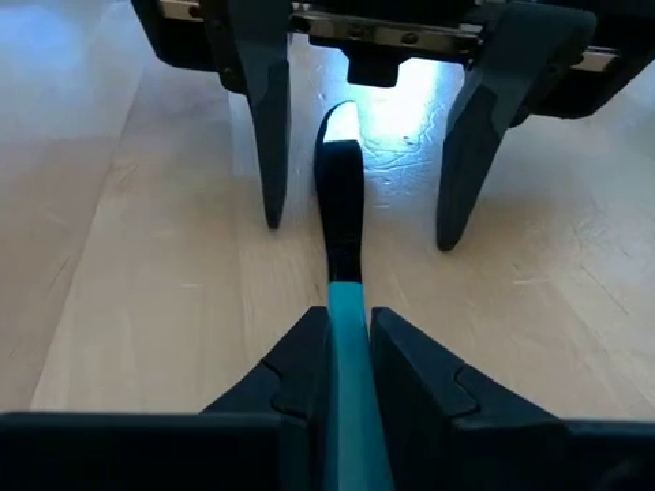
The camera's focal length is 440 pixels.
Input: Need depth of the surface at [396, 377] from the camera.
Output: 81 millimeters
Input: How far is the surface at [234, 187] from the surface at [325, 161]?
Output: 40 millimeters
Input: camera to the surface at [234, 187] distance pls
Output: 170 millimeters
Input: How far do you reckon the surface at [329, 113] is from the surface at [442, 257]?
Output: 99 millimeters
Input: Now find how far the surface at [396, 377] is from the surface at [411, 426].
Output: 9 millimeters
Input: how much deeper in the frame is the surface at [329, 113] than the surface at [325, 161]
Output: 31 millimeters
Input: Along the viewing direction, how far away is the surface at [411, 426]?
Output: 74 millimeters
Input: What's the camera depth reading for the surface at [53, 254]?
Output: 141 millimeters
